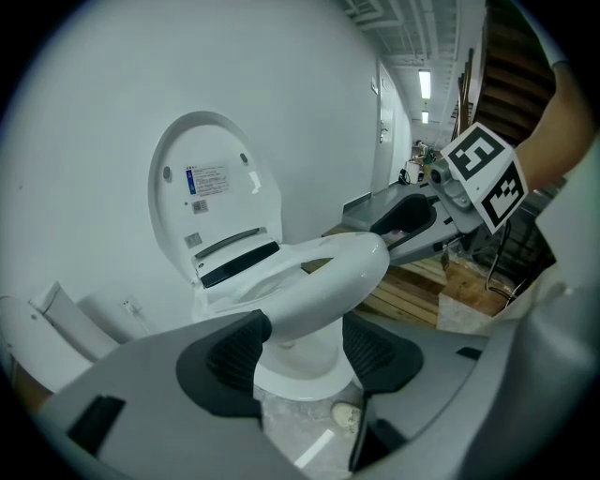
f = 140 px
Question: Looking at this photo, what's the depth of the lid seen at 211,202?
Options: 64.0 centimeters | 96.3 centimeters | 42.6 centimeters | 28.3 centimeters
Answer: 42.6 centimeters

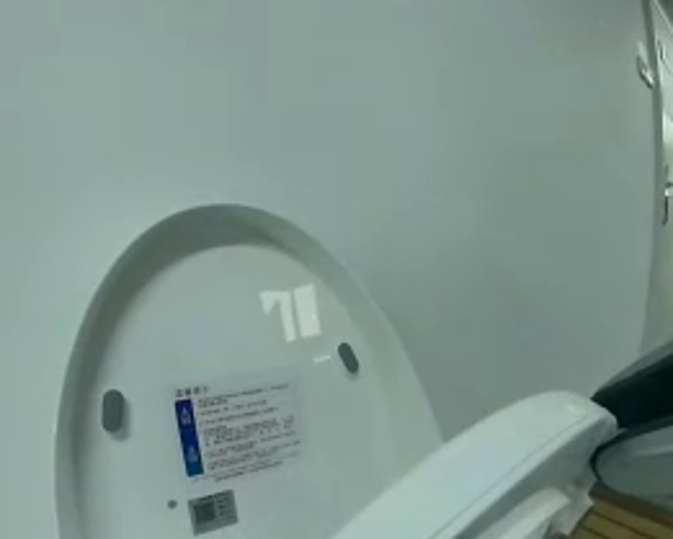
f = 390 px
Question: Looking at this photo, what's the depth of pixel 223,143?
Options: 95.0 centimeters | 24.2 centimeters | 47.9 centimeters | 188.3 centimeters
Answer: 47.9 centimeters

